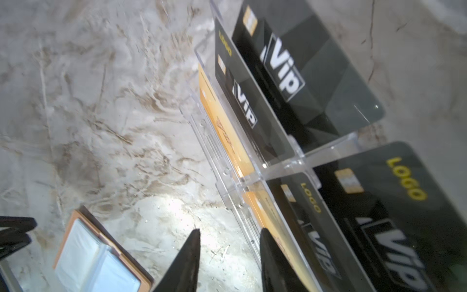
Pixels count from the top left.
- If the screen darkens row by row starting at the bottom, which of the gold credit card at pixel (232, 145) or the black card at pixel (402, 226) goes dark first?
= the black card
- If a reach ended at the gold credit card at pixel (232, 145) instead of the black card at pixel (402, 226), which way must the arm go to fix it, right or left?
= right
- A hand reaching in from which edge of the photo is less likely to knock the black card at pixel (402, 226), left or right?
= left
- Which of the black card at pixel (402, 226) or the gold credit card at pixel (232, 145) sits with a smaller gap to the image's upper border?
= the gold credit card
